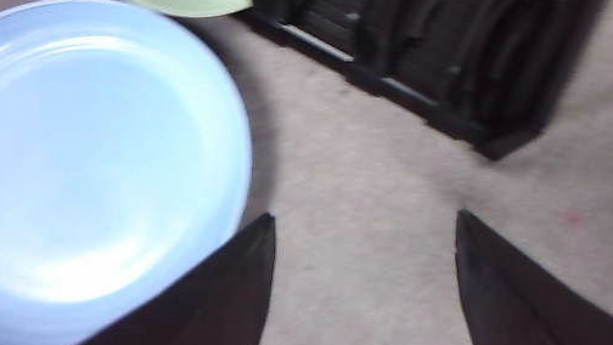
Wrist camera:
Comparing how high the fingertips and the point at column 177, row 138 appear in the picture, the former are lower.
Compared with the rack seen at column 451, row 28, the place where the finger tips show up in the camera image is lower.
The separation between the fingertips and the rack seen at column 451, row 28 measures 9.8 inches.
